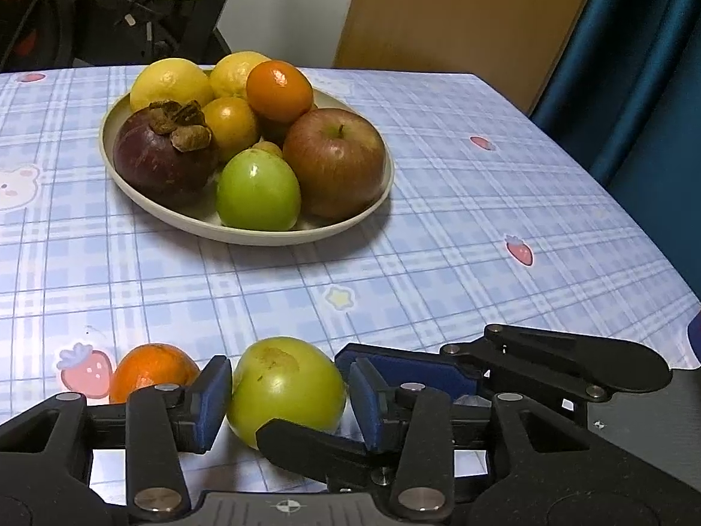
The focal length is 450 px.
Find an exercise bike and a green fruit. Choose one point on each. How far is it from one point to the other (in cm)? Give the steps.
Exercise bike: pixel (33, 20), depth ≈ 84.6 cm
Green fruit: pixel (259, 192), depth ≈ 21.9 cm
Difference in the image plane ≈ 82.3 cm
Depth difference = 84.6 - 21.9 = 62.7 cm
Straight-line distance = √(difference in the image plane² + depth difference²) = √(82.3² + 62.7²) = 103.5 cm
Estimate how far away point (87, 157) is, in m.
0.27
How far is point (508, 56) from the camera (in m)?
0.53
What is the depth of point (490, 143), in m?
0.41
